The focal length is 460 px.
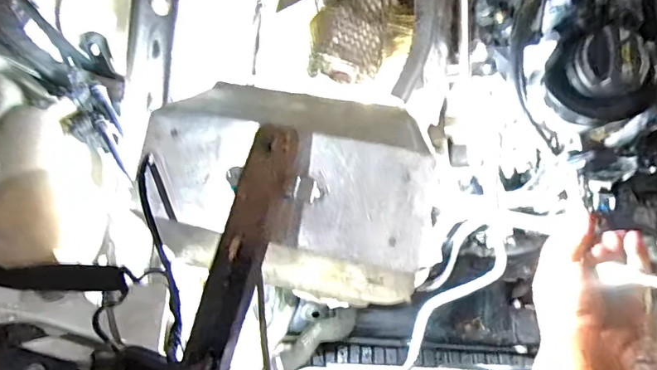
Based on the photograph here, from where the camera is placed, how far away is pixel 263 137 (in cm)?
33.9

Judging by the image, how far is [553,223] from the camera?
19.06 inches

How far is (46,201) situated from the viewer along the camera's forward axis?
425mm

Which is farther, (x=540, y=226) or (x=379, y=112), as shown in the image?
(x=540, y=226)

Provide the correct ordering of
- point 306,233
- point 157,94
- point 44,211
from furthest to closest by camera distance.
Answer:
1. point 157,94
2. point 44,211
3. point 306,233

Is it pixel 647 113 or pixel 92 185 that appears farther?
pixel 92 185

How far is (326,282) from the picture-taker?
37.4cm

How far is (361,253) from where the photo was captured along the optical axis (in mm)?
345

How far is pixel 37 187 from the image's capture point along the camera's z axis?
424mm

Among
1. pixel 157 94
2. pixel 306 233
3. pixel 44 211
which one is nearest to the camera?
pixel 306 233

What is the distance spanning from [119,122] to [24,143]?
9.6 centimetres

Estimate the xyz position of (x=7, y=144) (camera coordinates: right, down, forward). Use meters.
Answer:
(-0.307, -0.038, 0.445)

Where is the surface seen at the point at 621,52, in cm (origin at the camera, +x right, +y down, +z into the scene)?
(21.5, -9.6, 34.4)

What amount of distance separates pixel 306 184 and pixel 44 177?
0.854 ft

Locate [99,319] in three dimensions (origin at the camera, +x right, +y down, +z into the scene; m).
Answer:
(-0.190, 0.112, 0.379)

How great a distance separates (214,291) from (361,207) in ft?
0.403

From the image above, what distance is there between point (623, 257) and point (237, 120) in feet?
1.037

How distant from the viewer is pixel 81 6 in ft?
1.612

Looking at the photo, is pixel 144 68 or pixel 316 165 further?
pixel 144 68

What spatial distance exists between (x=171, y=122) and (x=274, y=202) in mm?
117

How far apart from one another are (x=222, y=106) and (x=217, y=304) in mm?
163

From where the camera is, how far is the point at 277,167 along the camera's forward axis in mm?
343

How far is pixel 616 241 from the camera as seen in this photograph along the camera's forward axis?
1.144ft
